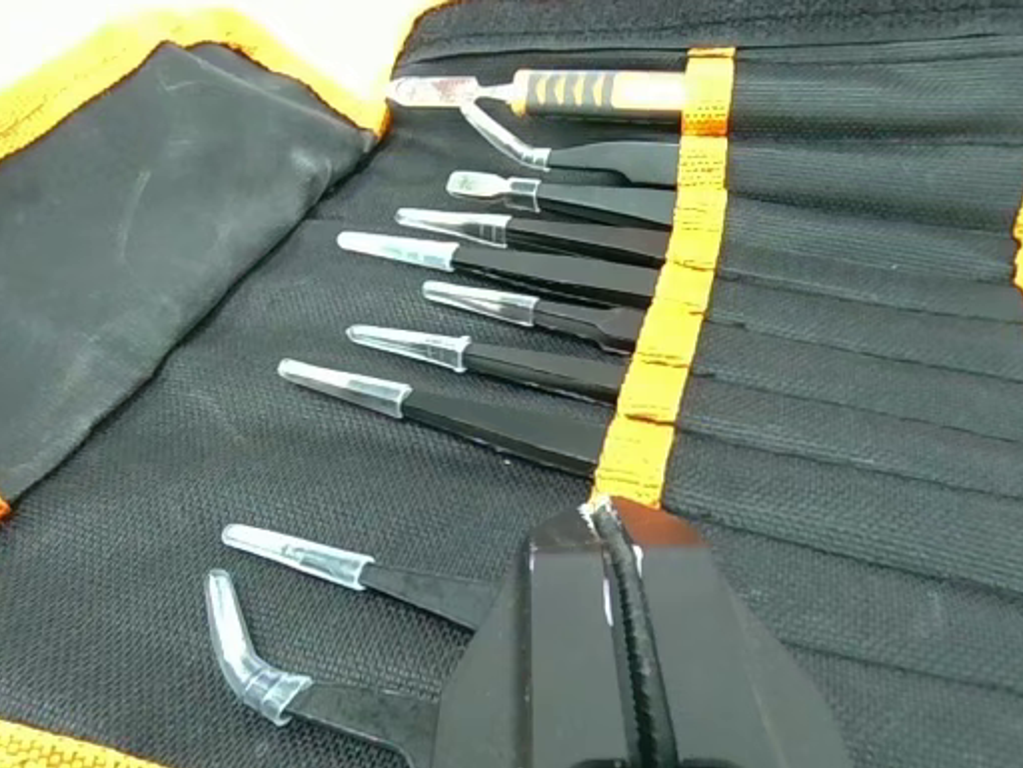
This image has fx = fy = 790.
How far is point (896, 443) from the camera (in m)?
0.12
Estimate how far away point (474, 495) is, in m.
0.12
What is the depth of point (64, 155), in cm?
15.4
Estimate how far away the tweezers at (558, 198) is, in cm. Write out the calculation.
True size ≈ 5.0 cm
Edge pixels: (447, 188), (672, 210)
Apparent size = √((672 − 447)² + (210 − 188)²) = 226 px
Distance = focal length × true size ÷ apparent size = 790 × 5.0 ÷ 226 = 17.5 cm
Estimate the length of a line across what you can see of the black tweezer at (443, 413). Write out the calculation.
True size ≈ 5.6 cm
Edge pixels: (279, 372), (599, 452)
Apparent size = √((599 − 279)² + (452 − 372)²) = 330 px
